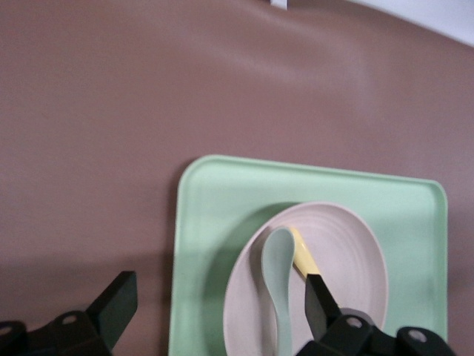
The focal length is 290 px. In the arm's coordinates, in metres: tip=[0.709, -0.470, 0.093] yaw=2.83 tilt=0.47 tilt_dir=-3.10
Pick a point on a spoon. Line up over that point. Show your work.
Spoon: pixel (278, 275)
Spot straight below the gripper: (182, 261)
Error right in the picture ≈ 0.072 m
Error up in the picture ≈ -0.012 m
Picture right, in the arm's axes = (cos(yaw), sin(yaw)) = (cos(2.83), sin(2.83)) = (-0.952, 0.307)
Picture up, in the arm's axes = (-sin(yaw), cos(yaw)) = (-0.307, -0.952)
Move = error right × picture right + error up × picture up = 0.072 × (-0.952, 0.307) + (-0.012) × (-0.307, -0.952) = (-0.065, 0.034) m
New position = tip + move = (0.709, -0.470) + (-0.065, 0.034) = (0.644, -0.436) m
Length of the move = √((-0.065)² + 0.034²) = 0.073 m
Lined up before the move (within 0.02 m)? 0.073 ≥ 0.02, so no
